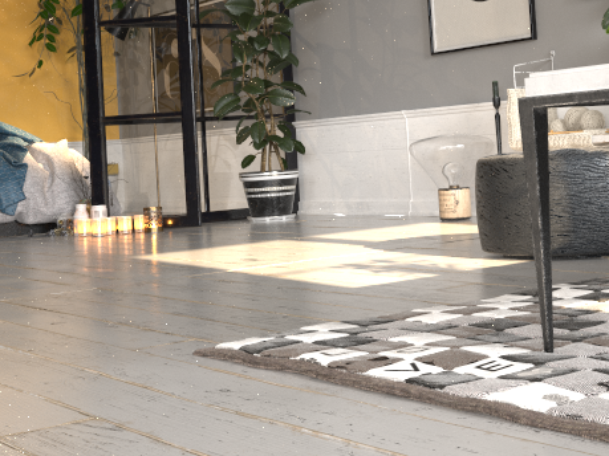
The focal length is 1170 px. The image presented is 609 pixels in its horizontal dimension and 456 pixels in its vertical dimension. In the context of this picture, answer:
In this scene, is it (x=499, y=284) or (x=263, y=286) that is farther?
(x=263, y=286)

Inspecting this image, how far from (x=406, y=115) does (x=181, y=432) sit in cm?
501

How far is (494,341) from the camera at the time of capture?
2183mm

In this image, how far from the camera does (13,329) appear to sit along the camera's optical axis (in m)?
3.03

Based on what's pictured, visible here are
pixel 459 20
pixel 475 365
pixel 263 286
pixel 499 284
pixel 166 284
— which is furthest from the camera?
pixel 459 20

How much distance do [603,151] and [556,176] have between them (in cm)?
17

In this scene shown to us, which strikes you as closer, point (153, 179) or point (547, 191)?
point (547, 191)

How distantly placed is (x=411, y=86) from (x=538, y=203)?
15.3 feet

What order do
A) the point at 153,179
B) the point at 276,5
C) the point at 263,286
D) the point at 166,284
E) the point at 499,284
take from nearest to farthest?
the point at 499,284, the point at 263,286, the point at 166,284, the point at 153,179, the point at 276,5

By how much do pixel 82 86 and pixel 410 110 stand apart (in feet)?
11.7

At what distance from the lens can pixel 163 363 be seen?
92.8 inches

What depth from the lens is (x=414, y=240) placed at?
4908 mm

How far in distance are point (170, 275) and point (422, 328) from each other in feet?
6.12

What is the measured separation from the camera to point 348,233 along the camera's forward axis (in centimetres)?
553

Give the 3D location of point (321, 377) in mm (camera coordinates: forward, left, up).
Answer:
(2058, -32, -253)

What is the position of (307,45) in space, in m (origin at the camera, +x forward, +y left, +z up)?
(7.46, -0.01, 1.16)

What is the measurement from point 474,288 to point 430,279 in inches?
12.3

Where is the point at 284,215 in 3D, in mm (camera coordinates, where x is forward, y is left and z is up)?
(7030, 114, 78)

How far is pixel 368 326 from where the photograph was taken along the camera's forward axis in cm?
251

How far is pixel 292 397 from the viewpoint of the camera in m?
1.96

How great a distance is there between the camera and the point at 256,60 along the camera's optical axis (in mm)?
7040

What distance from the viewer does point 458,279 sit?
3.42 m
